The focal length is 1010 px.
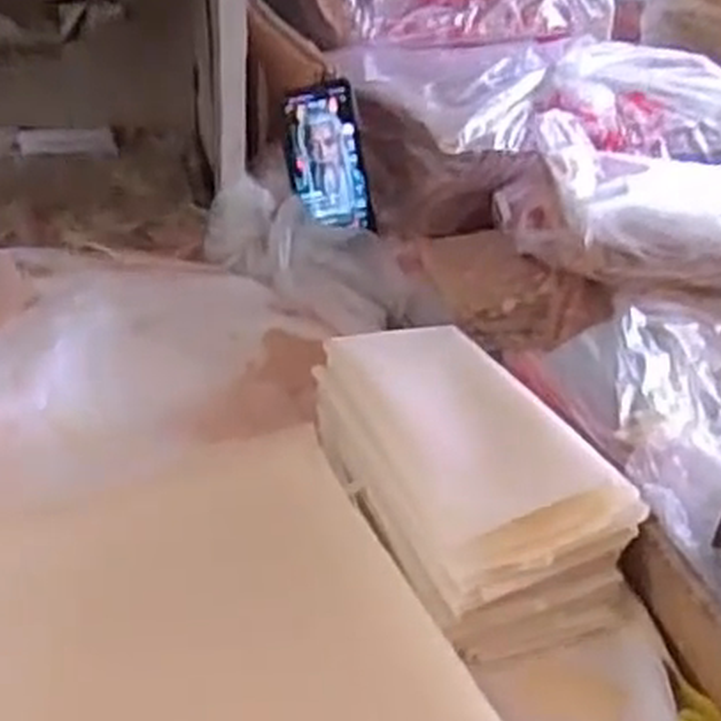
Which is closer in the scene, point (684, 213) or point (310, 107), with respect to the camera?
point (684, 213)

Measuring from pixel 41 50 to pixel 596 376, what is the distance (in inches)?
34.06

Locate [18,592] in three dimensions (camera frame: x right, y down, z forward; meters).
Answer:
(-0.222, 0.150, 0.630)

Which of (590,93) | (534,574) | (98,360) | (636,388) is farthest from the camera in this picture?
(590,93)

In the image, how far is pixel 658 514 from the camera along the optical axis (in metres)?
0.636

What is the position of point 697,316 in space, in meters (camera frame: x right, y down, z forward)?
(0.267, -0.034, 0.826)

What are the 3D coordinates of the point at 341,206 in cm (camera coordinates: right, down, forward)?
(-2.0, -15.0, 100.9)

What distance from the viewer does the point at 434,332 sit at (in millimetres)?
795

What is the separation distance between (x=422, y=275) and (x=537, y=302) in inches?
4.51

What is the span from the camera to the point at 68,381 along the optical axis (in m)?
0.801

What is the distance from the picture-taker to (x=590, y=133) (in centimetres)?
104.5

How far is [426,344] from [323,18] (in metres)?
0.573

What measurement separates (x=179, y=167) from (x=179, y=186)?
0.213ft

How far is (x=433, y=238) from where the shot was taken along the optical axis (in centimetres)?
101.6

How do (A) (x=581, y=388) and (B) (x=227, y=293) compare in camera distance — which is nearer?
(A) (x=581, y=388)

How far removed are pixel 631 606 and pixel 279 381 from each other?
33.5 centimetres

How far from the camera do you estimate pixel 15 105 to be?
131.5 cm

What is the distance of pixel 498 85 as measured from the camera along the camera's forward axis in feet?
3.445

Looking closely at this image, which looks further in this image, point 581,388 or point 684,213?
point 684,213

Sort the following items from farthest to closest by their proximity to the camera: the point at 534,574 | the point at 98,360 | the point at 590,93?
the point at 590,93, the point at 98,360, the point at 534,574

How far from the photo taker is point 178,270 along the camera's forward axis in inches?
37.73

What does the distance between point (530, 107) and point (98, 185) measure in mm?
496

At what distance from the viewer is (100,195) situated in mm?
1164
